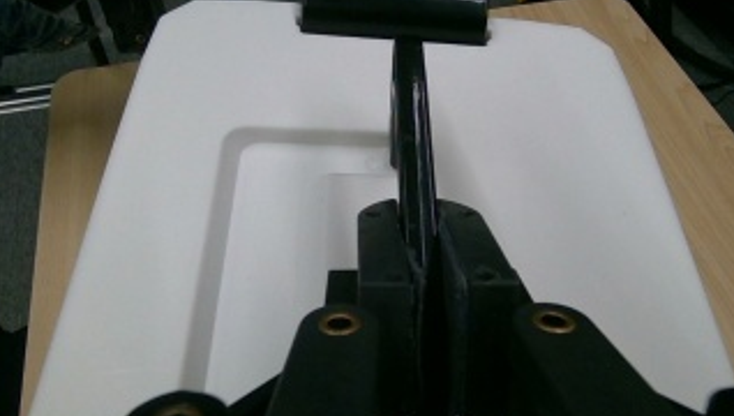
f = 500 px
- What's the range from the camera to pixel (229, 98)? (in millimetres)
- Maybe 168 mm.
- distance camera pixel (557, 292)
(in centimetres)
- Close to 14.1 cm.
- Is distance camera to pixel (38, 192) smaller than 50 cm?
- no
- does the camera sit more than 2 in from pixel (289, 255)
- yes
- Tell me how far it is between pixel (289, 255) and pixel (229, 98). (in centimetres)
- It's about 6.0 cm.
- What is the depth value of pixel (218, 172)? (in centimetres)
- It's 15.5 cm away.
